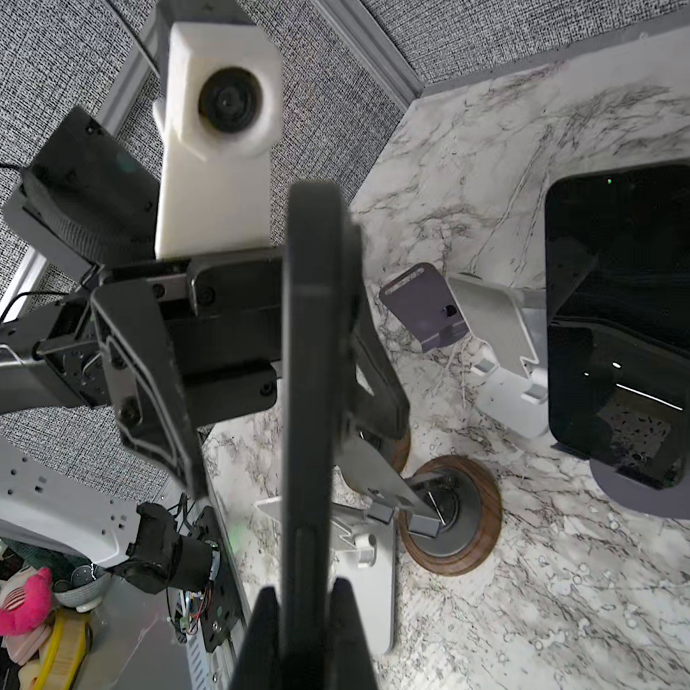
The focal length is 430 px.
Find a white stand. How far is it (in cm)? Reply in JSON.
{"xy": [505, 315], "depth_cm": 29.5}
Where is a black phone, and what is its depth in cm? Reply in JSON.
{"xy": [633, 219], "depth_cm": 19.2}
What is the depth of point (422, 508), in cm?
31.2
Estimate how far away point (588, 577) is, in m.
0.272
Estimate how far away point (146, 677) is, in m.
0.626
